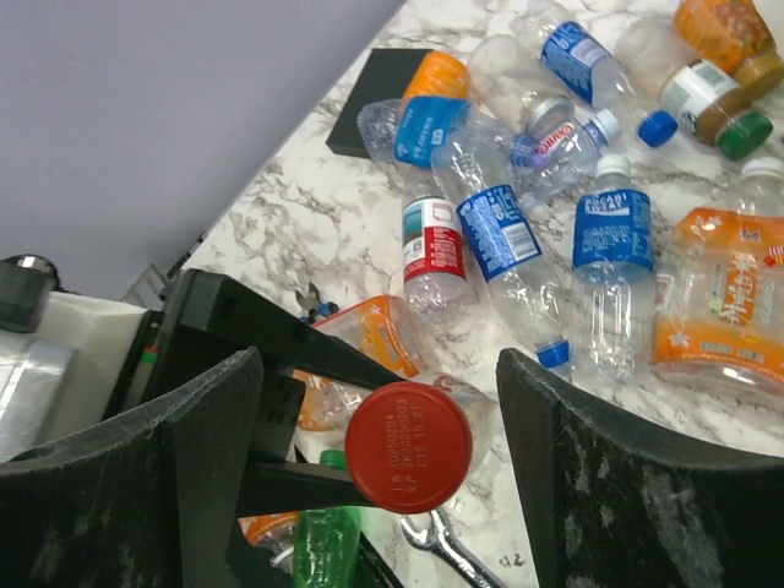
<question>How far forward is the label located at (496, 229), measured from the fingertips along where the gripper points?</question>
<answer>24.2 cm.</answer>
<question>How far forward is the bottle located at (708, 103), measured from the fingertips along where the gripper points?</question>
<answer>32.1 cm.</answer>
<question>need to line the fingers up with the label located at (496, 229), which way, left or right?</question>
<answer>Right.</answer>
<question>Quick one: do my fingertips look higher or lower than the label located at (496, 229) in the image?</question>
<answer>Lower.</answer>
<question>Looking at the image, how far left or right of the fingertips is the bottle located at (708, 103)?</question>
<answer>Right: 28.6 cm.</answer>
